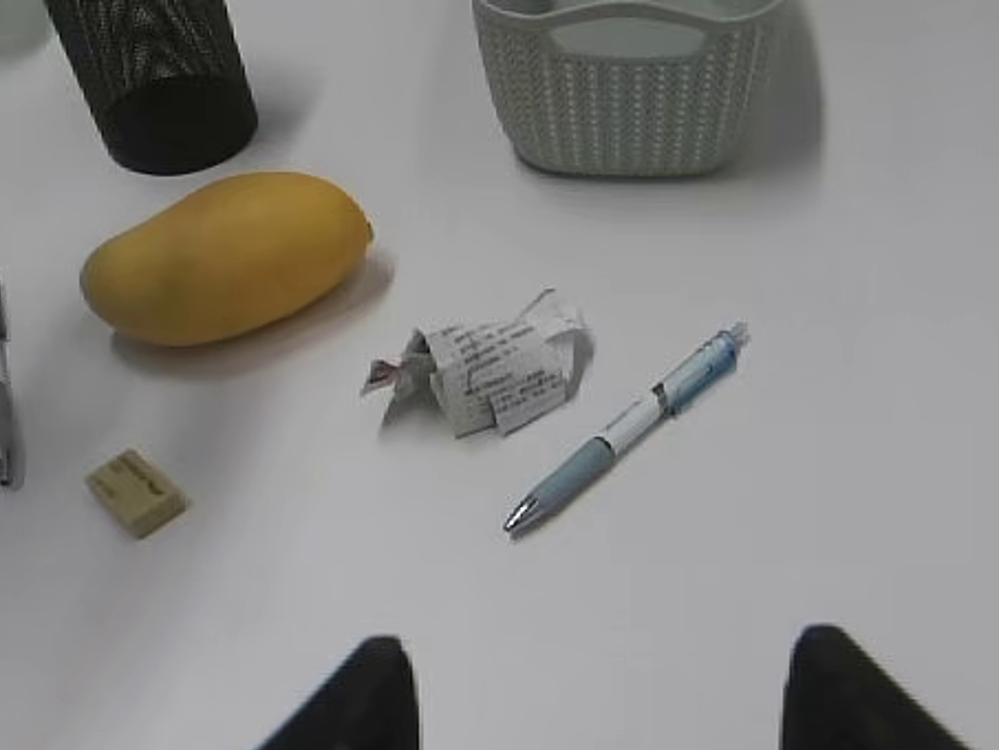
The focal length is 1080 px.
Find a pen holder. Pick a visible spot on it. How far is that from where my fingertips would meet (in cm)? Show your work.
Where the fingertips would meet: pixel (604, 716), depth ≈ 12.1 cm
Pen holder: pixel (159, 87), depth ≈ 51.0 cm
Ahead = object depth - fingertip depth = 51.0 - 12.1 = 38.9 cm
Right of the fingertips ≈ -21.2 cm
Down from the fingertips ≈ -21.3 cm
Distance = √(ahead² + right² + down²) = √(38.9² + (-21.2)² + (-21.3)²) = 49.2 cm
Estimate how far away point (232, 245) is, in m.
0.44
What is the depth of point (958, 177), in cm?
53.3
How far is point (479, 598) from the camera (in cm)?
38.8
